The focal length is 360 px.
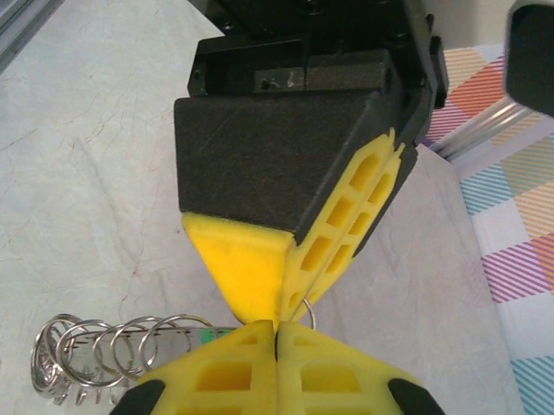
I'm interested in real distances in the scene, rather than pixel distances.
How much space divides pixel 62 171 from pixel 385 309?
0.364m

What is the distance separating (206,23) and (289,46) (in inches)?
17.88

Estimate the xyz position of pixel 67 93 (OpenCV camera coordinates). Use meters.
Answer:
(-0.185, -0.101, 0.313)

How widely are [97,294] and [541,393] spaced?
58.3cm

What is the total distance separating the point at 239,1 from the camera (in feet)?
0.277

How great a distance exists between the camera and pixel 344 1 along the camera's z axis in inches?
2.89

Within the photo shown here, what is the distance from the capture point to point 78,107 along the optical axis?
313 mm

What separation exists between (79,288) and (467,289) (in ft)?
1.759

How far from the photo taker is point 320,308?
370 mm

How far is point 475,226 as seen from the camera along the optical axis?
2.223 ft

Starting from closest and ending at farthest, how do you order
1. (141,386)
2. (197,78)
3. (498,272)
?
1. (141,386)
2. (197,78)
3. (498,272)

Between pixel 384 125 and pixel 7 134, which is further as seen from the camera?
pixel 7 134

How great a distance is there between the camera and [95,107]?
1.059 ft

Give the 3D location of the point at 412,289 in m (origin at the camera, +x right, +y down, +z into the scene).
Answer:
(0.179, 0.109, 0.478)

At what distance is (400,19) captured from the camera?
0.076 m

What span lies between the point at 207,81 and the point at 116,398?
0.222m

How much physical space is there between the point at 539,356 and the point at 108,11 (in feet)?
2.351

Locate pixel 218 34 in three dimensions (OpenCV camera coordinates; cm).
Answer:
(-8.0, -23.5, 48.6)

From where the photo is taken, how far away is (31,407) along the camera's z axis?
8.17 inches

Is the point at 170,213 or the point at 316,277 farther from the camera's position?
the point at 170,213

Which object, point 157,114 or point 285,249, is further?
point 157,114

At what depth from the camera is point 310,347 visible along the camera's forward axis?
76 millimetres

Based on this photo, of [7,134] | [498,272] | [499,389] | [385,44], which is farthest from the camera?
[498,272]
